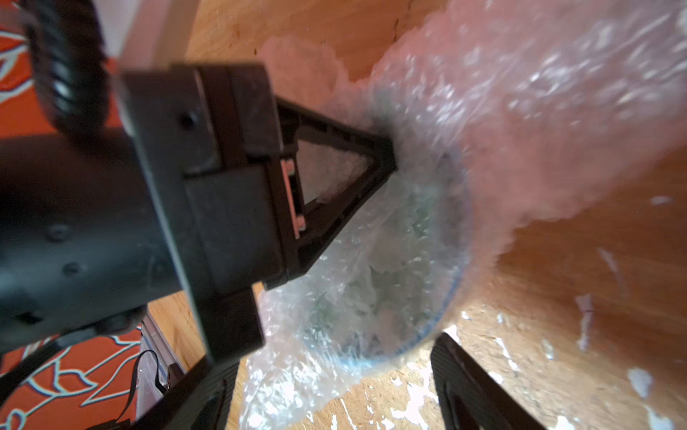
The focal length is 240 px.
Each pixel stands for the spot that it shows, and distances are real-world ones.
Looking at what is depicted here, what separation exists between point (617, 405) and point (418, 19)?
8.01 inches

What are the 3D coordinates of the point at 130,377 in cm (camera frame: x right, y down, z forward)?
(-48.3, 36.3, 56.0)

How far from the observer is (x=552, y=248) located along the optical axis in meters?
0.11

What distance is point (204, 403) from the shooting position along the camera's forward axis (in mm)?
73

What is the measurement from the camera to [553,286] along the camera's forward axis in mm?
110

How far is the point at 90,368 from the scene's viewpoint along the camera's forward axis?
1.676 feet

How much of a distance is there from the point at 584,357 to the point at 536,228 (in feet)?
0.17

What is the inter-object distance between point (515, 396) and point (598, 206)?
9.1 cm

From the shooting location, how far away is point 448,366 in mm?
85

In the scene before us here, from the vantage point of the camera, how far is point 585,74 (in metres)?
0.10

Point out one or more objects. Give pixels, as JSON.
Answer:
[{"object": "bubble wrap", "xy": [539, 112]}, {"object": "bowl", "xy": [420, 261]}]

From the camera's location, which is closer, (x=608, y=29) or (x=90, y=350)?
(x=608, y=29)

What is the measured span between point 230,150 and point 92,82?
4.2 centimetres

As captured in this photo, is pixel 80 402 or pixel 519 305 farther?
pixel 80 402

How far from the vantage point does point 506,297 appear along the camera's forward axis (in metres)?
0.12

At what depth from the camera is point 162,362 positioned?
0.45 meters

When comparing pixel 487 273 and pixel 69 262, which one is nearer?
pixel 69 262

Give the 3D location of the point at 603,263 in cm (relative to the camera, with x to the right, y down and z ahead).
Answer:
(11.2, 2.1, 10.0)
